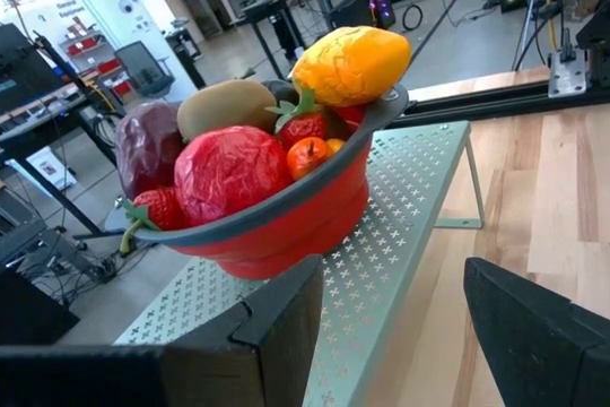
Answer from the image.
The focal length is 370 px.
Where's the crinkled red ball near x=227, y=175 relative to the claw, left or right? left
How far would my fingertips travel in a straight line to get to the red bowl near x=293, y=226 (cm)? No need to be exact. 13 centimetres
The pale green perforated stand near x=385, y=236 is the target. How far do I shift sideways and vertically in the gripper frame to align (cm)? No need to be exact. 1 centimetre right / 6 centimetres down
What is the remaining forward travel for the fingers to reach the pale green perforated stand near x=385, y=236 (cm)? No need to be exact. 15 centimetres
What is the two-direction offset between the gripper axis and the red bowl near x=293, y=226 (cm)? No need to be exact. 5 centimetres left, then 3 centimetres down
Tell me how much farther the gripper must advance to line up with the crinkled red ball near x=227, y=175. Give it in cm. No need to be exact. 11 centimetres
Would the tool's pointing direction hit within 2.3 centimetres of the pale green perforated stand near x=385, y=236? no
